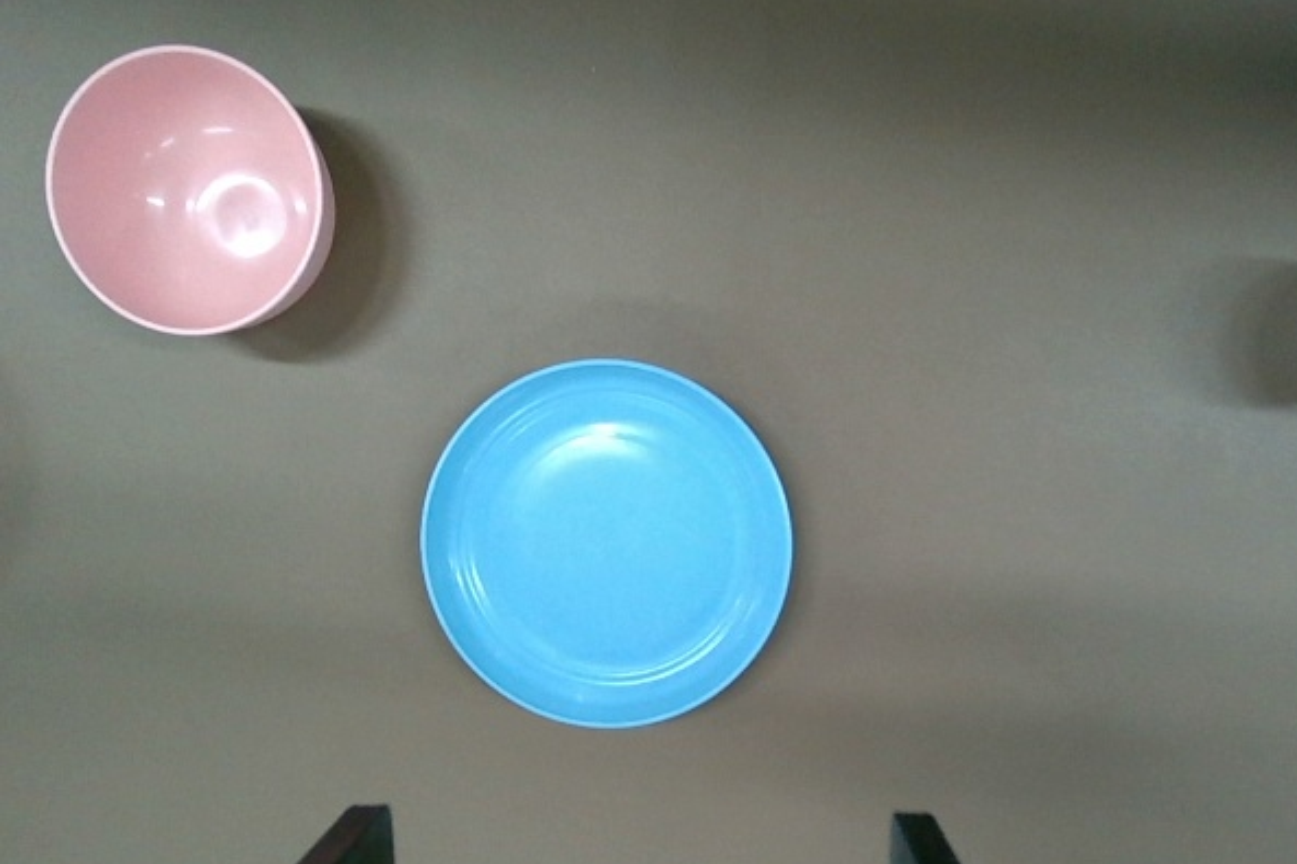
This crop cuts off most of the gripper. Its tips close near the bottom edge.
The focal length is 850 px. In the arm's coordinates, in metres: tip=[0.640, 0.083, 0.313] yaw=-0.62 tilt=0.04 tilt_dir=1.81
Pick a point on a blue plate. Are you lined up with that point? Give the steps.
Blue plate: at (609, 539)
Spot straight below the gripper: (698, 582)
Error right in the image ≈ -0.049 m
Error up in the image ≈ 0.024 m
Image right, in the arm's axes = (cos(yaw), sin(yaw)) = (cos(-0.62), sin(-0.62)) = (0.814, -0.581)
Image up, in the arm's axes = (-sin(yaw), cos(yaw)) = (0.581, 0.814)
Move = error right · image right + error up · image up = -0.049 · (0.814, -0.581) + 0.024 · (0.581, 0.814) = (-0.026, 0.048) m
Goal = tip + move = (0.640, 0.083) + (-0.026, 0.048) = (0.614, 0.131) m
Distance to move = √((-0.026)² + 0.048²) = 0.055 m
Lined up (within 0.02 m)? 0.055 ≥ 0.02, so no
